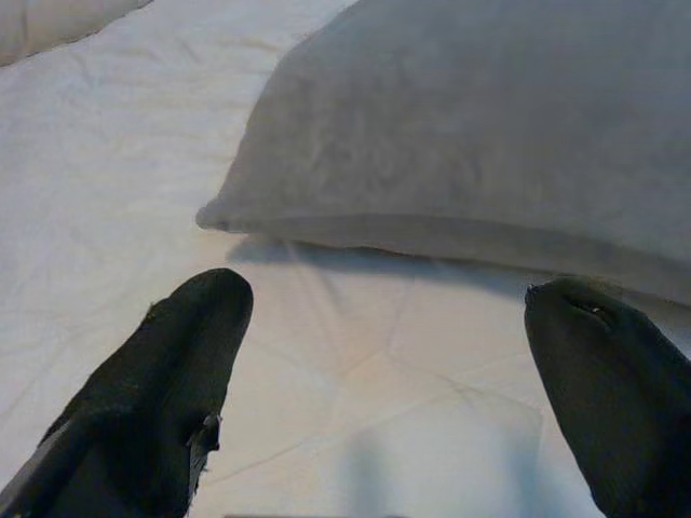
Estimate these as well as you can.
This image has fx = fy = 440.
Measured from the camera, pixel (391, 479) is 237 millimetres away.
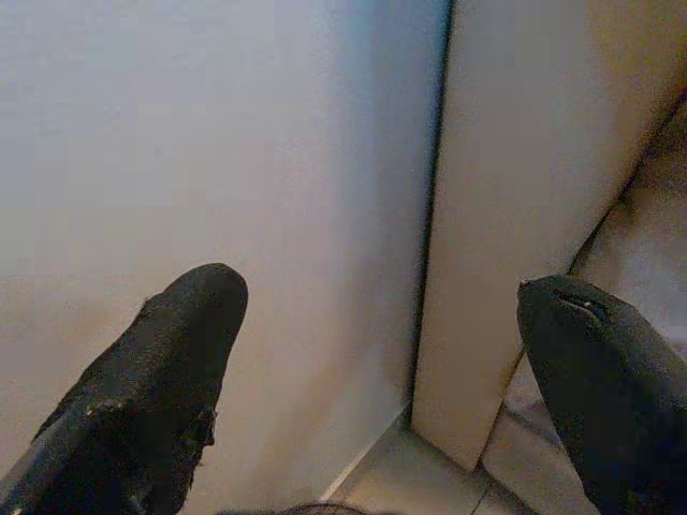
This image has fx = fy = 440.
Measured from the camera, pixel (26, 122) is 193 millimetres away.
